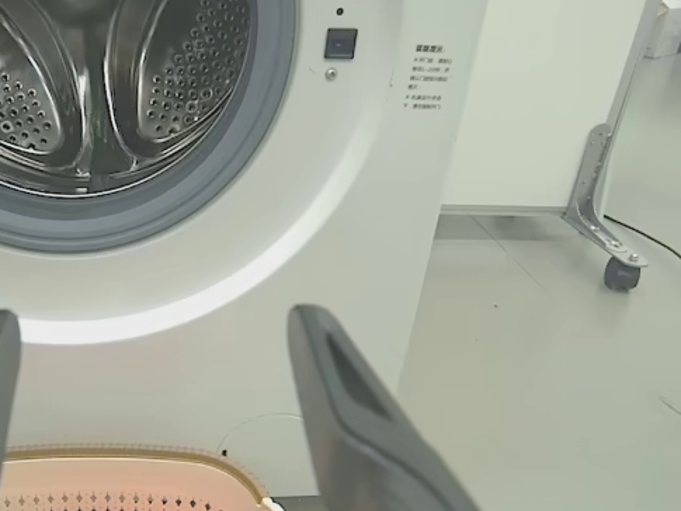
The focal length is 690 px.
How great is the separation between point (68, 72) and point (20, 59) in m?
0.06

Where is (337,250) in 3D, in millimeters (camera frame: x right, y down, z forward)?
(-3, -3, 568)

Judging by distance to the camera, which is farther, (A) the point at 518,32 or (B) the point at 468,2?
(A) the point at 518,32

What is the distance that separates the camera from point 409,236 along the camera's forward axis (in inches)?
22.64

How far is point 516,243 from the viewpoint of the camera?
1.38 m

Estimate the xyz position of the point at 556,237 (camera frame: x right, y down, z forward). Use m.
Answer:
(0.389, -0.032, 1.428)

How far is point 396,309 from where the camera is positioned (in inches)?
23.94

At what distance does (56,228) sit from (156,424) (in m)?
0.23

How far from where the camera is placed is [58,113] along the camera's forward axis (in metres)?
0.77

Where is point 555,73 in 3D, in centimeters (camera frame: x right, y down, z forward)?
(35.3, -30.9, 129.5)

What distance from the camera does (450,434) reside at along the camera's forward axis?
3.035 ft

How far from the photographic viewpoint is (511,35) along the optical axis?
123.2cm

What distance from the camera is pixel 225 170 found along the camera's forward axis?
0.51 m

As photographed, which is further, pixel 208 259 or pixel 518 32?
pixel 518 32

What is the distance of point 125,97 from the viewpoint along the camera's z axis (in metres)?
0.79

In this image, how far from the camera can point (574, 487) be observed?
0.88m

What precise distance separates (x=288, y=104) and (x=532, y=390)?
66.0cm

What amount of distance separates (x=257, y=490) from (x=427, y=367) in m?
0.54

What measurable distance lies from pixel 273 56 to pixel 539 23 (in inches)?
34.42

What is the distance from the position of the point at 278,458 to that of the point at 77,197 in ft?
1.12

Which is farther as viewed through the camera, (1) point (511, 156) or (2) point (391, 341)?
(1) point (511, 156)
